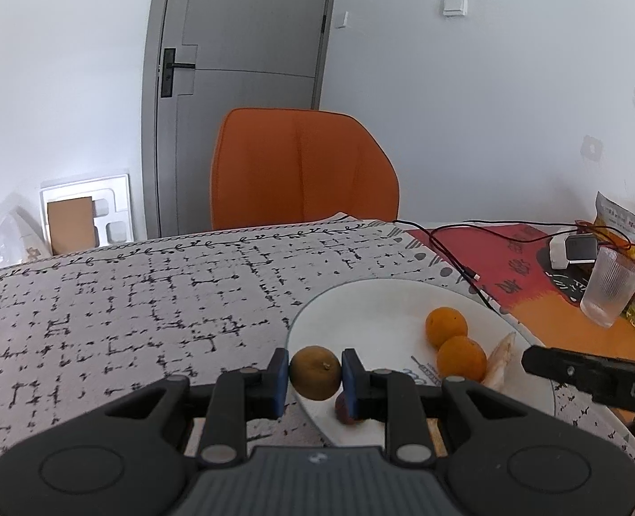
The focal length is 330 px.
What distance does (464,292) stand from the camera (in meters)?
0.364

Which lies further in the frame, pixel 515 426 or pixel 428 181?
pixel 428 181

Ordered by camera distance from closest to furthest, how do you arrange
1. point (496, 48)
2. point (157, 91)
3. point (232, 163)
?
1. point (232, 163)
2. point (496, 48)
3. point (157, 91)

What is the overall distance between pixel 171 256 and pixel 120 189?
4.192 feet

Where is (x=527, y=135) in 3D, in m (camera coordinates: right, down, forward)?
(0.557, -0.336, 0.715)

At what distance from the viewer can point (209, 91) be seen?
135.4 centimetres

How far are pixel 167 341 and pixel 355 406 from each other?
0.656ft

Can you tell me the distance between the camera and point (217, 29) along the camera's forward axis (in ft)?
3.994

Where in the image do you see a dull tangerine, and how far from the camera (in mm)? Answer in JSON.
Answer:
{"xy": [315, 372], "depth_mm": 122}

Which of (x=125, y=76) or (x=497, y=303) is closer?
(x=497, y=303)

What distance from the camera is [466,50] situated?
81.7cm

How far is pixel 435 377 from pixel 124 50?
1617 millimetres

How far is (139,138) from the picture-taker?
1311 millimetres

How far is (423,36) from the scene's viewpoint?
0.950 meters

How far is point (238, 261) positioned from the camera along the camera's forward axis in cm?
36.6

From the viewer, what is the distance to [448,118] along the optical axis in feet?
3.117

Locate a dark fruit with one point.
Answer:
(345, 410)

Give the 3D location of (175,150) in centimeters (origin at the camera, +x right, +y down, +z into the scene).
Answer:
(-66.5, -51.2, 141.3)

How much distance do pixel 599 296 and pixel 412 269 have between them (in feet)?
1.023
